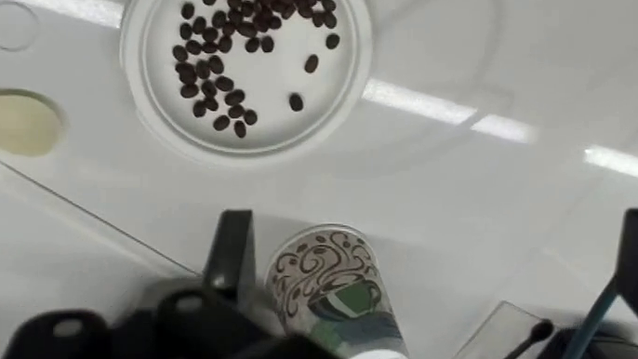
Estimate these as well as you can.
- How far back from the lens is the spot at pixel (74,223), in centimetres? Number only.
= 44.2
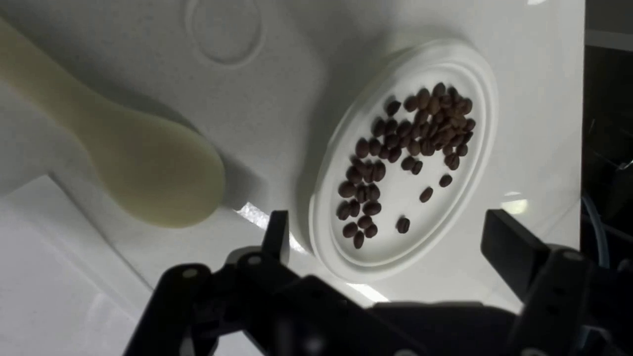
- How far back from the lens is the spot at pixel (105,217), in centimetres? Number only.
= 13.2
